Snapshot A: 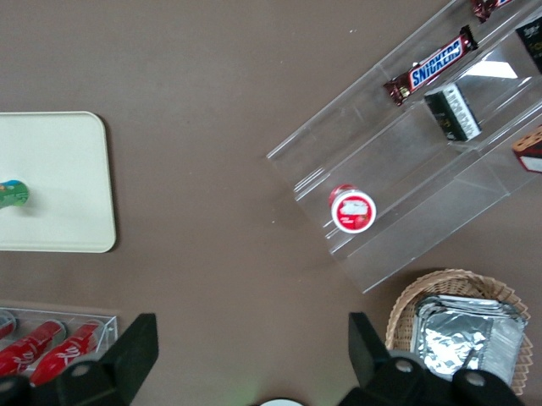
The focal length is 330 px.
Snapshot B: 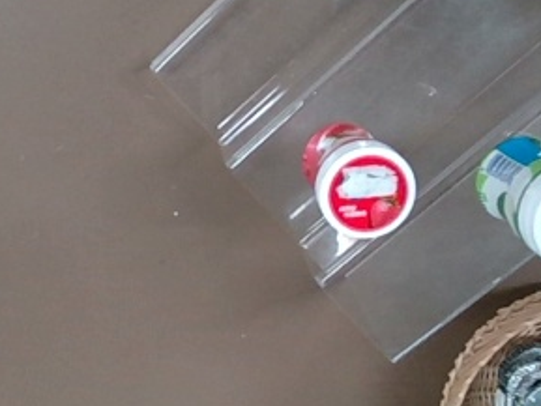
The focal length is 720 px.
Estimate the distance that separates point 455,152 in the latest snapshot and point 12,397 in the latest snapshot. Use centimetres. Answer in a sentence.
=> Taking depth into account, point 455,152 in the latest snapshot and point 12,397 in the latest snapshot are 42.7 centimeters apart.
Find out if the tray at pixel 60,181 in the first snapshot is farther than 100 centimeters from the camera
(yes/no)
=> no
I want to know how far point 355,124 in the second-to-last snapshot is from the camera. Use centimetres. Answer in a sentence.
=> The distance from the camera to point 355,124 in the second-to-last snapshot is 55.6 centimeters.
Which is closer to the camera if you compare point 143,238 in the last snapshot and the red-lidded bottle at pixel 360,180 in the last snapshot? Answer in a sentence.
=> The nearer to the camera, of point 143,238 in the last snapshot and the red-lidded bottle at pixel 360,180 in the last snapshot, is the red-lidded bottle at pixel 360,180 in the last snapshot.
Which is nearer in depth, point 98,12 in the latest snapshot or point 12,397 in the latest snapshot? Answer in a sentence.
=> From the camera's viewpoint, the closer of point 98,12 in the latest snapshot and point 12,397 in the latest snapshot is point 98,12 in the latest snapshot.
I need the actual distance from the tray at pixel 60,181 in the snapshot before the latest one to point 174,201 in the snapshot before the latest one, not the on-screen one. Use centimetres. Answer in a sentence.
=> As the crow flies, the tray at pixel 60,181 in the snapshot before the latest one to point 174,201 in the snapshot before the latest one is 22.7 centimeters.
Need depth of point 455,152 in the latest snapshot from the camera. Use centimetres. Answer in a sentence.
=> The depth of point 455,152 in the latest snapshot is 55.8 centimeters.
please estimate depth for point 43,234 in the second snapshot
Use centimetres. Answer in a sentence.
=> Looking through the camera, point 43,234 in the second snapshot is about 57.8 centimeters away.
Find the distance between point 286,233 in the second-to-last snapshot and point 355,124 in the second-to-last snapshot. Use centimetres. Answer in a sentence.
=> The vector from point 286,233 in the second-to-last snapshot to point 355,124 in the second-to-last snapshot has a length of 22.7 centimeters.
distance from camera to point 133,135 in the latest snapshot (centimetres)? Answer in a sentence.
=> Along the camera's viewing axis, point 133,135 in the latest snapshot is 56.3 centimeters out.
